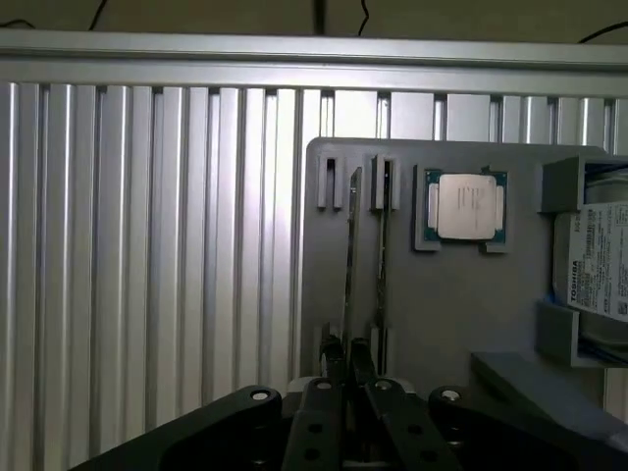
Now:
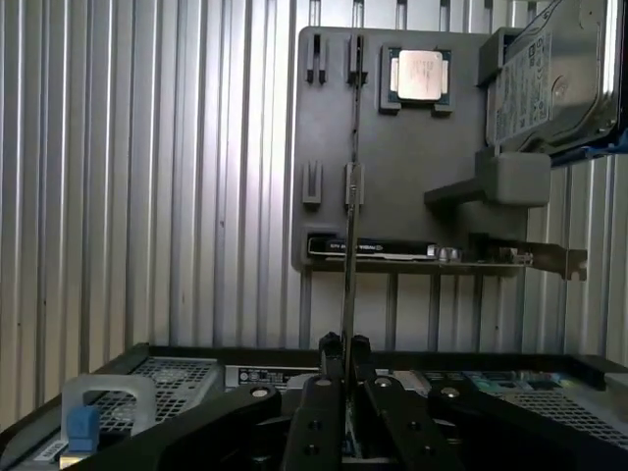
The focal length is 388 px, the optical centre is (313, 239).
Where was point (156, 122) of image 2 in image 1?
[125, 260]
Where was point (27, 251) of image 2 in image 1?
out of view
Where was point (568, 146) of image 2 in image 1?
out of view
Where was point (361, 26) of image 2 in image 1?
[388, 136]
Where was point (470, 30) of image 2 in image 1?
[529, 136]
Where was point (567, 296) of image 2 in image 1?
out of view
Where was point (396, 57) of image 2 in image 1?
[436, 182]
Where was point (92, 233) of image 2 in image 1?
[46, 401]
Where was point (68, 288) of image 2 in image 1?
out of view
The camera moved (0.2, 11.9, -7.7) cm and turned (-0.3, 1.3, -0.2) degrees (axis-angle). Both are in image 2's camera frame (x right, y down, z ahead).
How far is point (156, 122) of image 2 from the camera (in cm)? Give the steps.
In image 1: (125, 260)
Lens distortion: small
Corrected for the turn = (125, 260) rotated by (0.3, -1.3, 0.2) degrees = (114, 258)
Disparity in y = 258 - 122 = 136 px
Pixels from centre = 258 - 239 = 19 px
Depth = (focal length * move down - pixels from centre * move ahead) / disparity = (388 * 11.9 - 19 * (-7.7)) / 136 = (4617.2 - (-146.3)) / 136 = 4763.5 / 136 = 35.0 cm
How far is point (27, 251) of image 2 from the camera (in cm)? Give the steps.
In image 1: out of view, so can't triangulate
Estimated depth: about 34.3 cm
